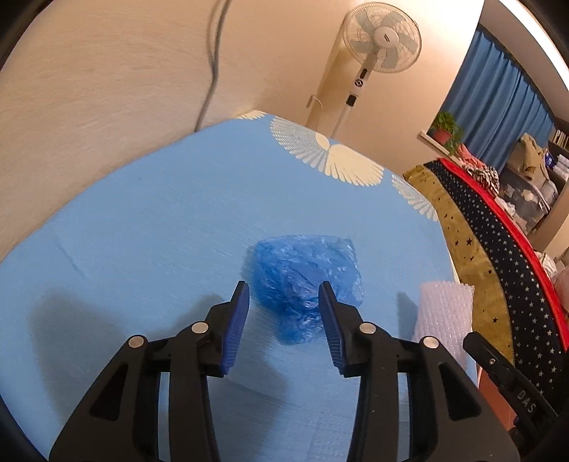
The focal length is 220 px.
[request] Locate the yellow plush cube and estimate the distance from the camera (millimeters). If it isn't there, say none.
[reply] none
[request] i need the depth for the blue table cover located at 149,227
[millimeters]
If it isn't there, say none.
[reply] 153 mm
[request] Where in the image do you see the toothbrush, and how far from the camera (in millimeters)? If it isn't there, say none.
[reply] none
[request] What depth does the camera see the crumpled blue plastic bag located at 305,280 at (millimeters)? If it isn't there, say none.
[reply] 150 mm
